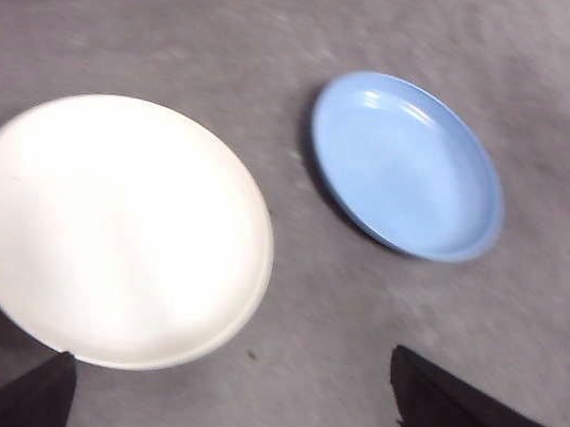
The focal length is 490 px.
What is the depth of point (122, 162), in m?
0.371
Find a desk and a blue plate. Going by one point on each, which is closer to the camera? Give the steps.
Desk: pixel (313, 417), depth ≈ 34.4 cm
Blue plate: pixel (408, 165), depth ≈ 48.3 cm
Depths: 34.4 < 48.3
Closer to the camera: desk
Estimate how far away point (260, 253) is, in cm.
36.4
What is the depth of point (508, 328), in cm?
44.6
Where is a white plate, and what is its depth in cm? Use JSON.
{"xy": [118, 230], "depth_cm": 34.8}
